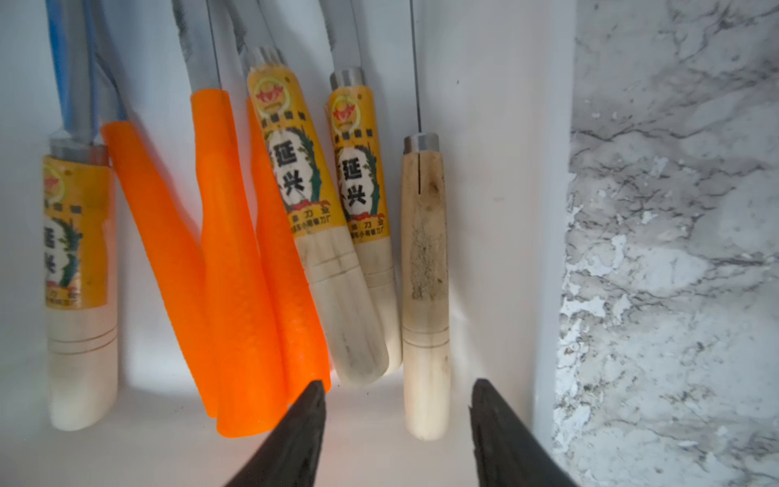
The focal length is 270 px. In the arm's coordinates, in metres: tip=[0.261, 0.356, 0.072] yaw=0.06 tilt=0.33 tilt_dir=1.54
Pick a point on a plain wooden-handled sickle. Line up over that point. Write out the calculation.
Plain wooden-handled sickle: pixel (423, 274)
Spot straight below the gripper: (391, 364)
Offset right in the picture ≈ 0.014 m
Offset up in the picture ≈ 0.033 m
Picture right, in the arm's axes = (cos(yaw), sin(yaw)) = (cos(0.06), sin(0.06)) = (0.998, 0.060)
Picture up, in the arm's axes = (-sin(yaw), cos(yaw)) = (-0.060, 0.998)
Move = offset right * picture right + offset up * picture up = 0.014 * (0.998, 0.060) + 0.033 * (-0.060, 0.998) = (0.012, 0.034) m
Target = tip + move = (0.261, 0.356) + (0.012, 0.034) = (0.273, 0.390) m
Length of the move = sqrt(0.012^2 + 0.034^2) = 0.036 m
Already lined up (within 0.02 m)? 0.036 >= 0.02, so no
